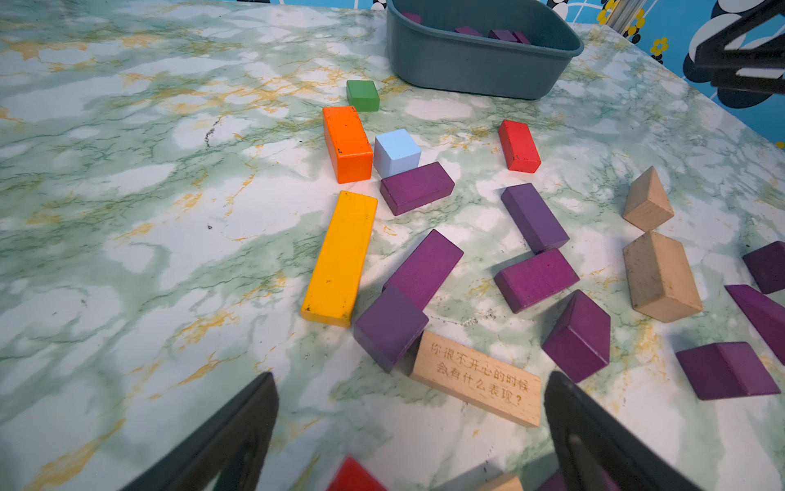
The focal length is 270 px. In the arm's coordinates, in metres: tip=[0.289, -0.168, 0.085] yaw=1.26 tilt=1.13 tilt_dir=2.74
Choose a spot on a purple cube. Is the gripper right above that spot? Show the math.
Purple cube: pixel (576, 345)
Spot straight below the gripper: (380, 411)
Gap right in the picture ≈ 0.121 m
Gap up in the picture ≈ 0.034 m
Picture right, in the arm's axes = (cos(yaw), sin(yaw)) = (cos(1.26), sin(1.26)) = (0.306, 0.952)
Picture up, in the arm's axes = (-sin(yaw), cos(yaw)) = (-0.952, 0.306)
Move = gap right × picture right + gap up × picture up = 0.121 × (0.306, 0.952) + 0.034 × (-0.952, 0.306) = (0.005, 0.126) m
New position = tip + move = (0.289, -0.168) + (0.005, 0.126) = (0.294, -0.042) m
Length of the move = √(0.005² + 0.126²) = 0.126 m
Lined up (within 0.02 m)? 0.126 ≥ 0.02, so no
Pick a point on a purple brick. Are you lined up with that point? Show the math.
Purple brick: pixel (421, 275)
Spot straight below the gripper: (380, 411)
Gap right in the picture ≈ 0.022 m
Gap up in the picture ≈ 0.073 m
Picture right, in the arm's axes = (cos(yaw), sin(yaw)) = (cos(1.26), sin(1.26)) = (0.306, 0.952)
Picture up, in the arm's axes = (-sin(yaw), cos(yaw)) = (-0.952, 0.306)
Move = gap right × picture right + gap up × picture up = 0.022 × (0.306, 0.952) + 0.073 × (-0.952, 0.306) = (-0.063, 0.043) m
New position = tip + move = (0.289, -0.168) + (-0.063, 0.043) = (0.226, -0.125) m
Length of the move = √((-0.063)² + 0.043²) = 0.076 m
Lined up (within 0.02 m)? 0.076 ≥ 0.02, so no
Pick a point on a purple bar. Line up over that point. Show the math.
Purple bar: pixel (423, 185)
Spot straight below the gripper: (380, 411)
Gap right in the picture ≈ 0.027 m
Gap up in the picture ≈ 0.152 m
Picture right, in the arm's axes = (cos(yaw), sin(yaw)) = (cos(1.26), sin(1.26)) = (0.306, 0.952)
Picture up, in the arm's axes = (-sin(yaw), cos(yaw)) = (-0.952, 0.306)
Move = gap right × picture right + gap up × picture up = 0.027 × (0.306, 0.952) + 0.152 × (-0.952, 0.306) = (-0.136, 0.072) m
New position = tip + move = (0.289, -0.168) + (-0.136, 0.072) = (0.153, -0.096) m
Length of the move = √((-0.136)² + 0.072²) = 0.154 m
Lined up to begin with (within 0.02 m)? 0.154 ≥ 0.02, so no
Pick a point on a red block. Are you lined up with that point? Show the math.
Red block: pixel (521, 156)
Spot straight below the gripper: (380, 411)
Gap right in the picture ≈ 0.130 m
Gap up in the picture ≈ 0.207 m
Picture right, in the arm's axes = (cos(yaw), sin(yaw)) = (cos(1.26), sin(1.26)) = (0.306, 0.952)
Picture up, in the arm's axes = (-sin(yaw), cos(yaw)) = (-0.952, 0.306)
Move = gap right × picture right + gap up × picture up = 0.130 × (0.306, 0.952) + 0.207 × (-0.952, 0.306) = (-0.157, 0.187) m
New position = tip + move = (0.289, -0.168) + (-0.157, 0.187) = (0.132, 0.019) m
Length of the move = √((-0.157)² + 0.187²) = 0.244 m
Lined up (within 0.02 m)? 0.244 ≥ 0.02, so no
